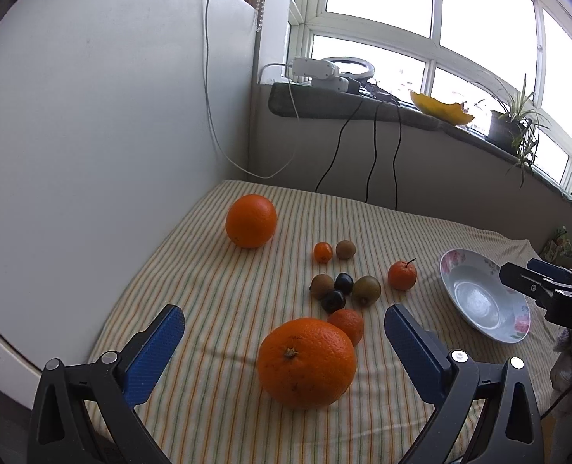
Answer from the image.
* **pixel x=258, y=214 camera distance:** 28 centimeters
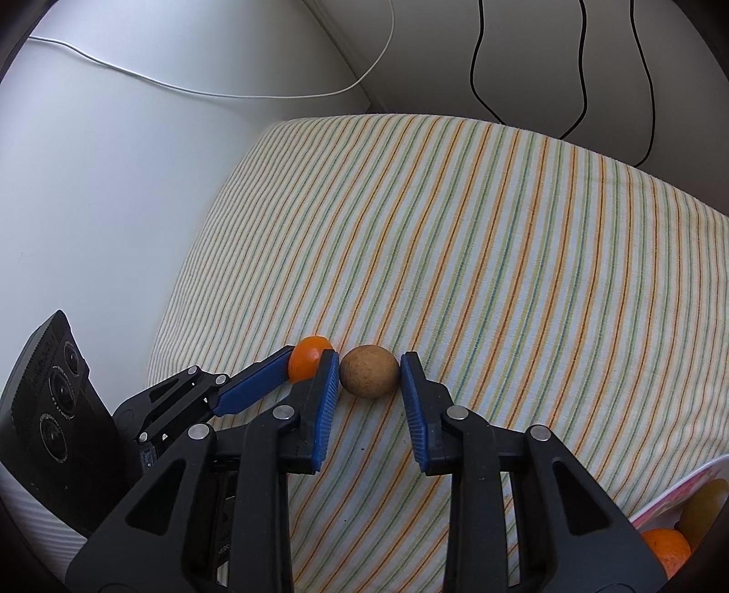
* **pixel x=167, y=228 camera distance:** 21 centimeters
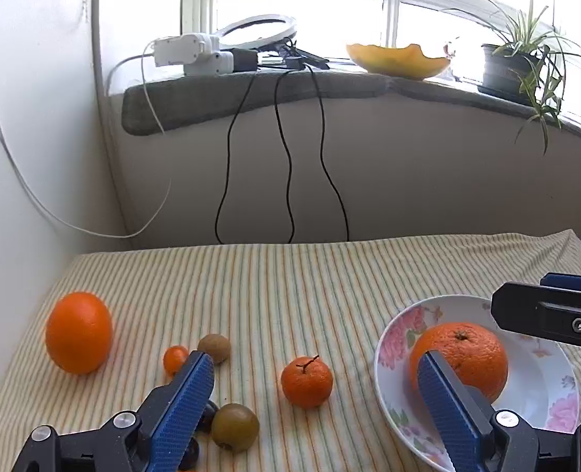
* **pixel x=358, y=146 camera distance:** 49 centimeters
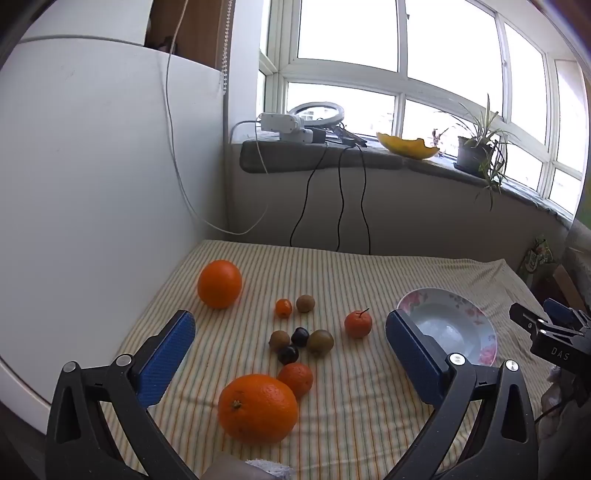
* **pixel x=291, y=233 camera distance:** 61 centimeters
